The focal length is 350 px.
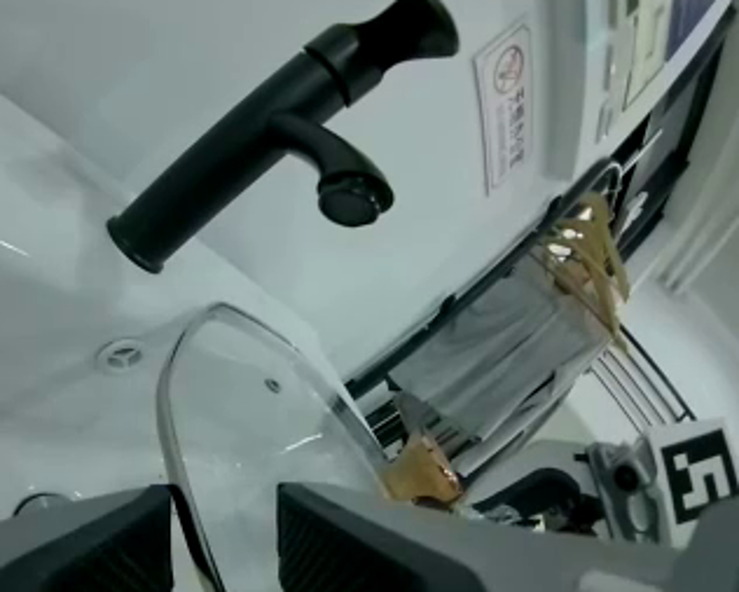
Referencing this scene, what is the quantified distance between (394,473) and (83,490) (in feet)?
0.619

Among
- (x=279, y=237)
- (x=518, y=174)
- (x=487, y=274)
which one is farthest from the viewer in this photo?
(x=487, y=274)

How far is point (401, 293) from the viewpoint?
2.004 feet

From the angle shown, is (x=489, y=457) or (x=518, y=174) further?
(x=489, y=457)

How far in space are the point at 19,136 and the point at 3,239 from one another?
0.085 meters

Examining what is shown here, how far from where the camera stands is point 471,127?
474 millimetres

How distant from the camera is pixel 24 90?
135 millimetres

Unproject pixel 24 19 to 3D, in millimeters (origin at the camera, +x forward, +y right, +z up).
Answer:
(112, -182, 178)

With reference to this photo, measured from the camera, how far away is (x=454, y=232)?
0.614 meters

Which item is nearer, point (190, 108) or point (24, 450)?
point (24, 450)

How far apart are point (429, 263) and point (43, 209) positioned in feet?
1.820

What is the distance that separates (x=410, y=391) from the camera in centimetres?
105.8

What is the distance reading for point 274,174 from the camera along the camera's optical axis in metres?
0.318

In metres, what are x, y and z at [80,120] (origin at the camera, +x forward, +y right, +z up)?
(0.174, -0.185, 0.129)

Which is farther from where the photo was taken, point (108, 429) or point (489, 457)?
point (489, 457)

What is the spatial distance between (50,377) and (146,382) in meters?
0.058

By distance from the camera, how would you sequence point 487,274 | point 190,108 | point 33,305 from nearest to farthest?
point 33,305
point 190,108
point 487,274

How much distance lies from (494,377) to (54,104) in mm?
1061

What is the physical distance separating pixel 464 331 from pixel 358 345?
1.794 feet

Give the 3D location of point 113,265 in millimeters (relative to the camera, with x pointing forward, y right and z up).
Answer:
(149, -129, 18)

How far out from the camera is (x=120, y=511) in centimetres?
6.9

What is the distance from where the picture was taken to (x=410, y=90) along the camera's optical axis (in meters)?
0.369

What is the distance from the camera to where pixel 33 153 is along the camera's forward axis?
4.89 inches
